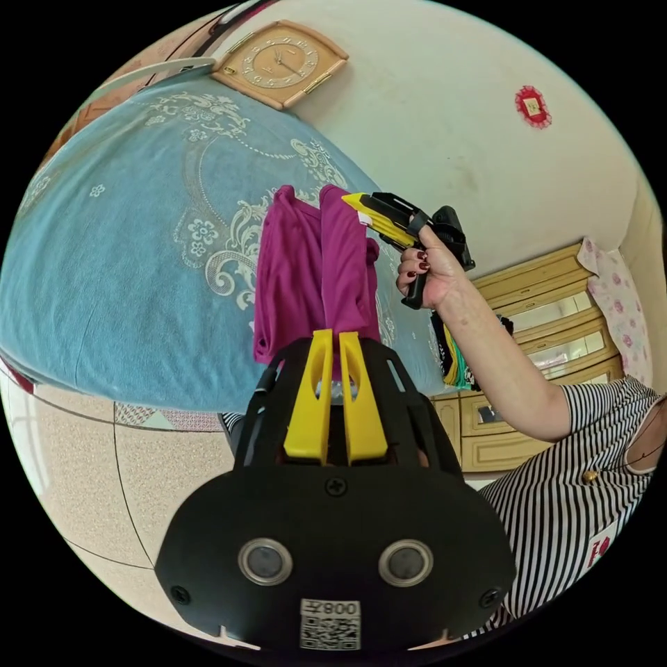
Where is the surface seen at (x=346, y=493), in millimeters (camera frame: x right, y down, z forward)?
(3, 44, 45)

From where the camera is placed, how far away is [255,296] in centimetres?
23.7

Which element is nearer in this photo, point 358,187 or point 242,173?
point 242,173

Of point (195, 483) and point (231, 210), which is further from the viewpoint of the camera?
point (195, 483)

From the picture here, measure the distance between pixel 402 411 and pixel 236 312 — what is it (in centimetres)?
21.8

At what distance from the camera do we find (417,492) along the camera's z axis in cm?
4.3

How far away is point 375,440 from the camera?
0.210 ft

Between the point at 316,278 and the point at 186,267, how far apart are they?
20.2 centimetres

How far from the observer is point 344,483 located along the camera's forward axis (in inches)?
1.88

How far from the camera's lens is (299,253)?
0.31 metres

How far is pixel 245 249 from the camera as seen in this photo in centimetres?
25.0

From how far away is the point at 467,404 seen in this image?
171.4 cm

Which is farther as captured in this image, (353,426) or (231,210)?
(231,210)

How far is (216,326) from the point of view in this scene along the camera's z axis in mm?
197

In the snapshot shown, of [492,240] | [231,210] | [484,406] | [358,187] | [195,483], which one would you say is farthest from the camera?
[484,406]

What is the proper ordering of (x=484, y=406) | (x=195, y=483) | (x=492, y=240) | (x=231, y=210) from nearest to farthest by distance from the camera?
(x=231, y=210) → (x=195, y=483) → (x=492, y=240) → (x=484, y=406)

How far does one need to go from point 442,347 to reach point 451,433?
1511 millimetres

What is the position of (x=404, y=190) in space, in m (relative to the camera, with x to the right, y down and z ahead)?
(0.416, -0.895, 0.934)

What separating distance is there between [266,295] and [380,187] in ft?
3.75

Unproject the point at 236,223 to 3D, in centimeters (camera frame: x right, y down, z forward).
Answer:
(-15.2, -17.7, 24.6)

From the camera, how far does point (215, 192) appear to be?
223 millimetres

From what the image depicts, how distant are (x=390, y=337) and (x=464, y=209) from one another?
4.156 ft

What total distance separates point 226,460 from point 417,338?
0.89 m
